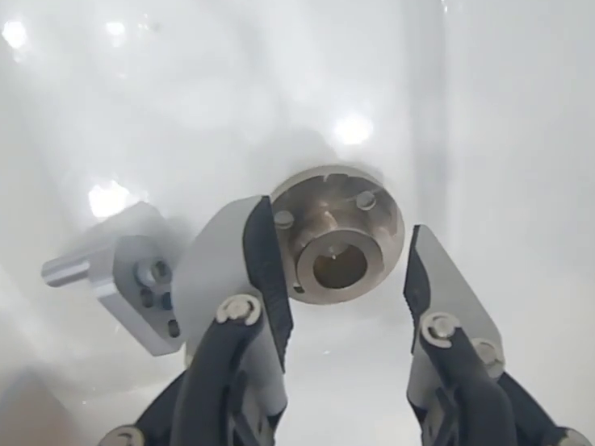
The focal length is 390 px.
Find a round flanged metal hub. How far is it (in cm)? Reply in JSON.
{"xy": [340, 223], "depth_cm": 12.8}
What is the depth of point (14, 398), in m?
0.14
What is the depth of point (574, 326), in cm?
21.5
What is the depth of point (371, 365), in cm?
18.9
